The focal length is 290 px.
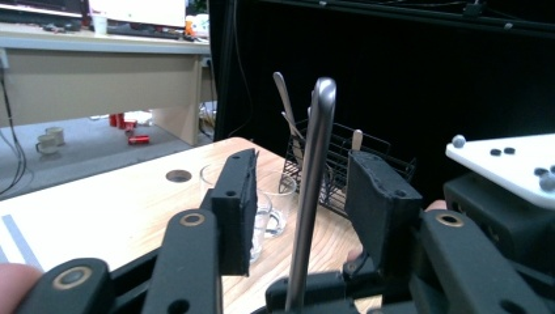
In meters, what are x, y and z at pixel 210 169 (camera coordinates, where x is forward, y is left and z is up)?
(0.450, 0.106, -0.020)

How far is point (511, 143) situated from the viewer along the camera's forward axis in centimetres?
15.5

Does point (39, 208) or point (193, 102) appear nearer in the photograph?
point (39, 208)

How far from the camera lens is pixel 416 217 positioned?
0.075 meters

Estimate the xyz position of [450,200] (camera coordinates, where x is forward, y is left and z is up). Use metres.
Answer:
(0.158, -0.098, -0.025)

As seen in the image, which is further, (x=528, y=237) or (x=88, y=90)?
(x=88, y=90)

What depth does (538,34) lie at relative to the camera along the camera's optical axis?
82.4cm

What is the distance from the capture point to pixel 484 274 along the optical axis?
0.053 metres

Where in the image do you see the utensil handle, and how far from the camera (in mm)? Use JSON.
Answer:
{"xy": [313, 170], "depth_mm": 73}

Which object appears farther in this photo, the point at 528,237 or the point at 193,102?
the point at 193,102

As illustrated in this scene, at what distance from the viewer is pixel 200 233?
0.063 meters

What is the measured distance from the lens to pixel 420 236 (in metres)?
0.071

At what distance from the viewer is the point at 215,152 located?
0.681 m

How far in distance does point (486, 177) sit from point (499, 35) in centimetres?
110.2

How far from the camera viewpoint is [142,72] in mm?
1655

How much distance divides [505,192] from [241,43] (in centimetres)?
157.2

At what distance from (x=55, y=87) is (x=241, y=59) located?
3.009ft

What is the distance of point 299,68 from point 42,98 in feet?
4.079
